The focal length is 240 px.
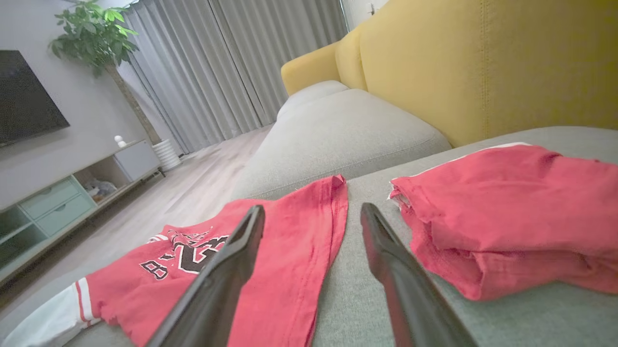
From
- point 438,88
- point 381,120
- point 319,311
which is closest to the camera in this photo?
point 319,311

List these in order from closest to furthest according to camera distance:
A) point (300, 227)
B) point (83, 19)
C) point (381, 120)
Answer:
point (300, 227) < point (381, 120) < point (83, 19)

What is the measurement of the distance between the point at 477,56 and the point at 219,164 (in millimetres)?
2346

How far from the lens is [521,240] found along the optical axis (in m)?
0.142

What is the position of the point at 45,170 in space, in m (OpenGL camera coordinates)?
(-2.238, 0.194, -1.919)

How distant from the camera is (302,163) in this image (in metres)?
0.586

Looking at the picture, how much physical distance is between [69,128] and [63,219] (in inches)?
41.88

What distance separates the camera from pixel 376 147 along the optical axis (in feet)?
1.760

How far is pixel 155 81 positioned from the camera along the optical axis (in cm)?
331.3

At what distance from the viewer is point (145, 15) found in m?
2.955

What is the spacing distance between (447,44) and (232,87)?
3393 millimetres

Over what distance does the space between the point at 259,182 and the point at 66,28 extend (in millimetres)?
3281

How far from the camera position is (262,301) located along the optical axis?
19.6 centimetres

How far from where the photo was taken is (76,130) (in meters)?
2.259

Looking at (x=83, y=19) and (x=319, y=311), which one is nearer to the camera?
(x=319, y=311)

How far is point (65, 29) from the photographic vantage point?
2.233 meters

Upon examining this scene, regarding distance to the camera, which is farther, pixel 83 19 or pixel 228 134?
pixel 228 134

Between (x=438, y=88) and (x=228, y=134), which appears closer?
(x=438, y=88)

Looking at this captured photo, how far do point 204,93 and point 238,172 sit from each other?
2.104m

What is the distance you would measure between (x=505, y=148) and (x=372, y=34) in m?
1.002

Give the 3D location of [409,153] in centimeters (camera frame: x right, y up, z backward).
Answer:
(21.8, 8.6, -51.8)

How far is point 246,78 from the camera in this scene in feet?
10.785

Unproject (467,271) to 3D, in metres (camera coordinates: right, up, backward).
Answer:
(0.108, -0.053, -0.160)
